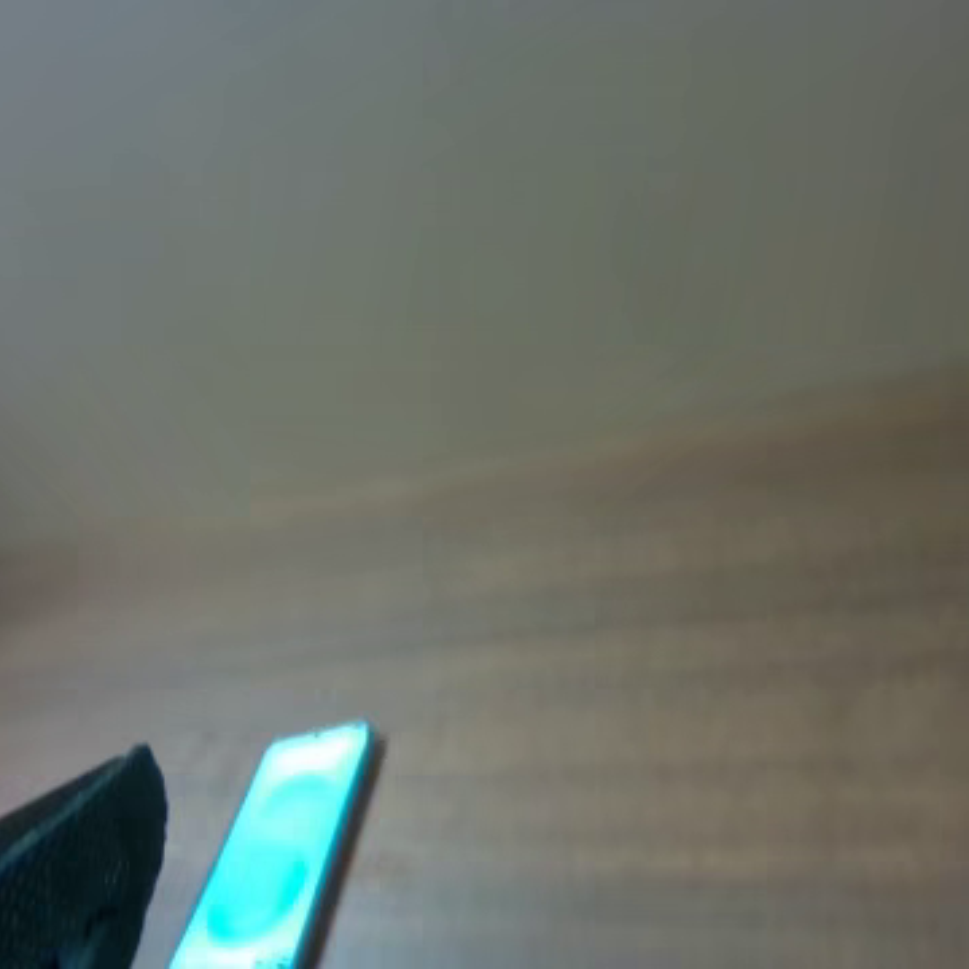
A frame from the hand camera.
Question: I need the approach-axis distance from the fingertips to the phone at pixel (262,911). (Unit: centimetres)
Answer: 20.1 centimetres.

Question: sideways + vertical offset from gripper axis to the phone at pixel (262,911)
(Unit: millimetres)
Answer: Left: 146 millimetres, down: 265 millimetres.

